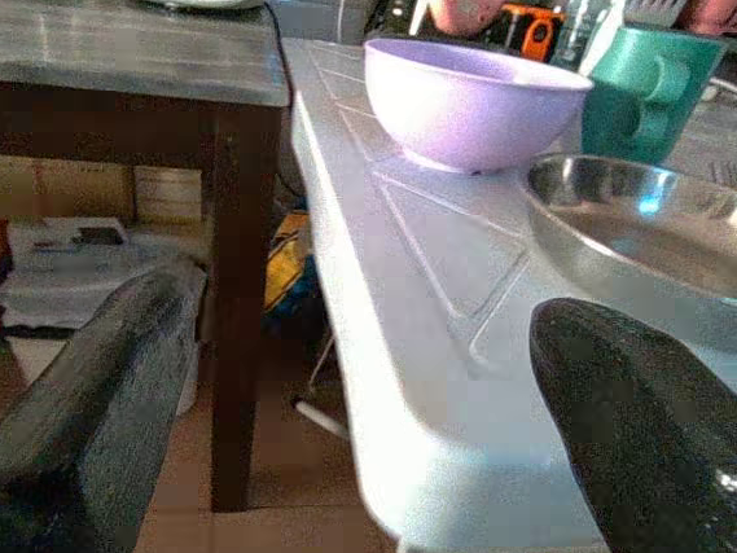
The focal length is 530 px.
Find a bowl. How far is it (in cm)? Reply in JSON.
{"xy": [465, 109], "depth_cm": 28.6}
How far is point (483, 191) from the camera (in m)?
0.313
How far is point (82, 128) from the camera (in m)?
0.482
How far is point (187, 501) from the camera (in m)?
0.867
